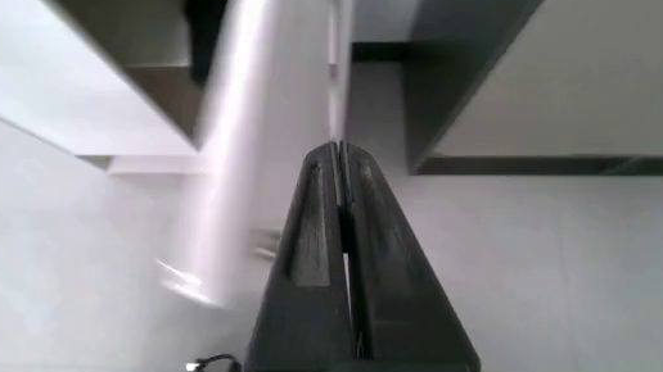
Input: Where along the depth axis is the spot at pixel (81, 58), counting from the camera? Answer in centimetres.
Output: ~48.8 cm
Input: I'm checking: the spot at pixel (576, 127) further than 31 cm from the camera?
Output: Yes
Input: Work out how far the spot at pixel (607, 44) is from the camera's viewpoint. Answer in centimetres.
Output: ~46.2 cm
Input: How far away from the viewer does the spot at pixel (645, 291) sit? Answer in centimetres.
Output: ~98.4 cm
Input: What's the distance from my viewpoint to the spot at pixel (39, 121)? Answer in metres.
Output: ~0.672 m
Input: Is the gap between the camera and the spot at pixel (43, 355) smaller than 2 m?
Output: Yes
